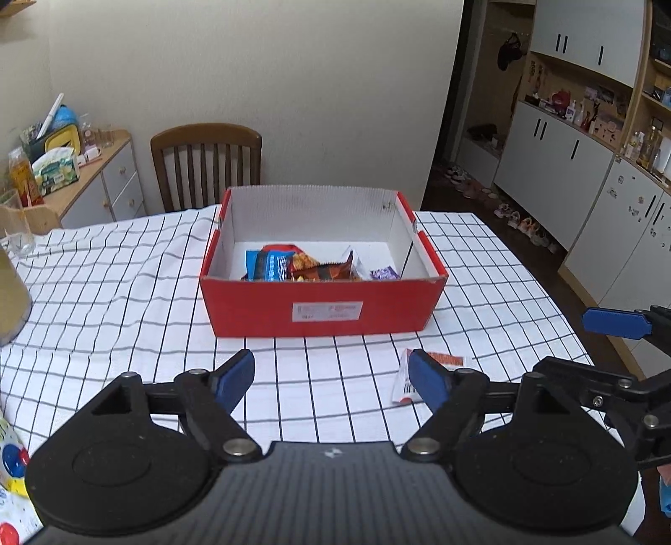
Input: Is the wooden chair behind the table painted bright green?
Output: No, the chair behind the table is brown.
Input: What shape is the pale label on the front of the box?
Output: A rectangle
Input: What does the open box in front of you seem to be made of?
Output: Cardboard
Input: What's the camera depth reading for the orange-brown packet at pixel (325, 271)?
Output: 39.2 cm
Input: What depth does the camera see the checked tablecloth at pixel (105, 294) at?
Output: 40.9 cm
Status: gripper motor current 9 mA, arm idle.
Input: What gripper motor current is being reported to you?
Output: The reported gripper motor current is 9 mA.
